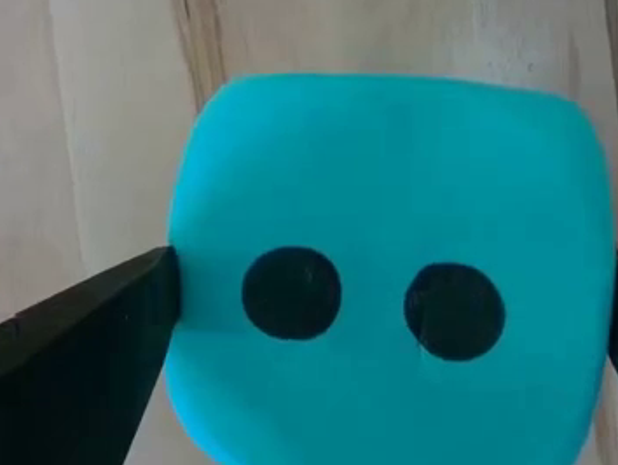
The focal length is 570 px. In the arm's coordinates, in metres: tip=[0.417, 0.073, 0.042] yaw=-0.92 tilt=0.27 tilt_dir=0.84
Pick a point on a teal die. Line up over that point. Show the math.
Teal die: at (386, 308)
Spot straight below the gripper: (386, 265)
Error right in the image ≈ 0.000 m
Error up in the image ≈ -0.007 m
Image right, in the arm's axes = (cos(yaw), sin(yaw)) = (cos(-0.92), sin(-0.92)) = (0.606, -0.796)
Image up, in the arm's axes = (-sin(yaw), cos(yaw)) = (0.796, 0.606)
Move = error right * image right + error up * image up = 0.000 * (0.606, -0.796) + (-0.007) * (0.796, 0.606) = (-0.006, -0.004) m
Target = tip + move = (0.417, 0.073) + (-0.006, -0.004) = (0.411, 0.069) m
Length of the move = sqrt((-0.006)^2 + (-0.004)^2) = 0.007 m
Lined up before moving (within 0.02 m)? 0.007 < 0.02, so yes
